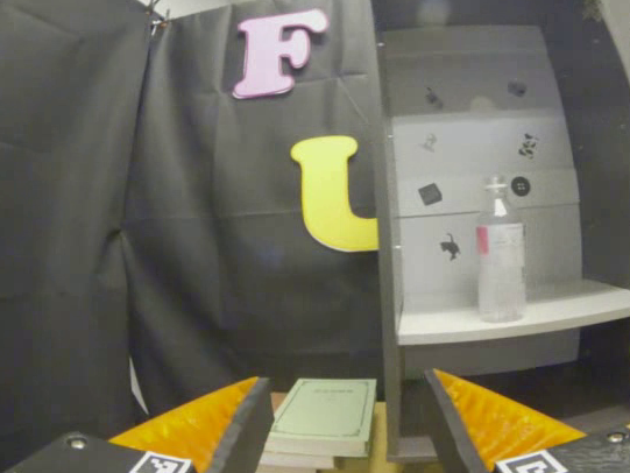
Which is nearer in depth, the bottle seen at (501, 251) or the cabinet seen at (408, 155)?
the bottle
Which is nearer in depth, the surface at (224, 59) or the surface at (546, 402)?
the surface at (546, 402)
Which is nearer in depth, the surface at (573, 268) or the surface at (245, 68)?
the surface at (573, 268)
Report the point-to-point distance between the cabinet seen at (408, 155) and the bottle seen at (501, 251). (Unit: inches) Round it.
14 inches
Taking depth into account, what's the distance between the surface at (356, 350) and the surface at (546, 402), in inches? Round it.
19 inches
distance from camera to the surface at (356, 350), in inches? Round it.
35 inches
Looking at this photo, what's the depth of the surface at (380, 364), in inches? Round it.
34 inches
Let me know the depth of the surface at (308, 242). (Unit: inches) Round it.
37 inches
